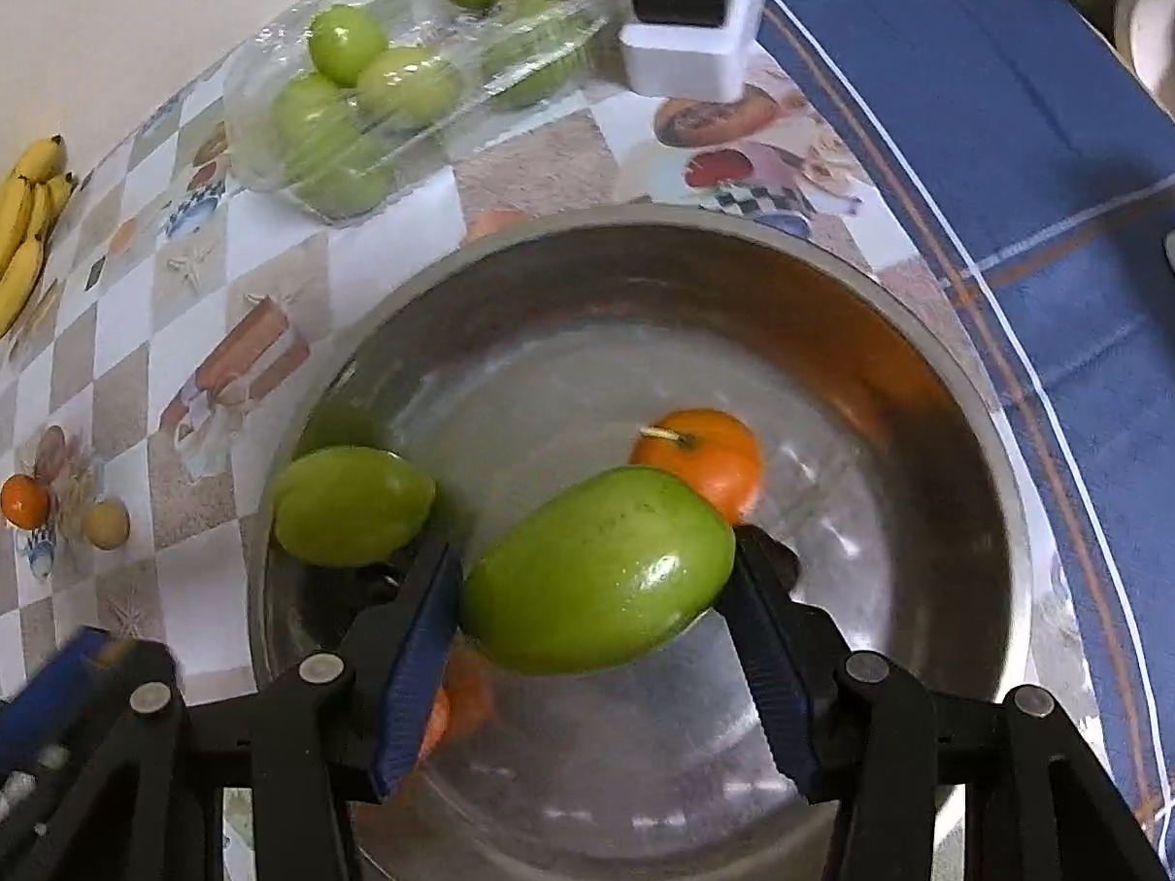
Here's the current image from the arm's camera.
1.8 inches: is the oblong green fruit at (624, 556) wider than that? Return a boolean. Answer: false
Which of the green apple at (349, 38) or the white block at (673, 60) is the shorter distance from the camera? Answer: white block
What is the Euclidean distance between the white block at (673, 60) and the green apple at (349, 38) in inches? Answer: 6.5
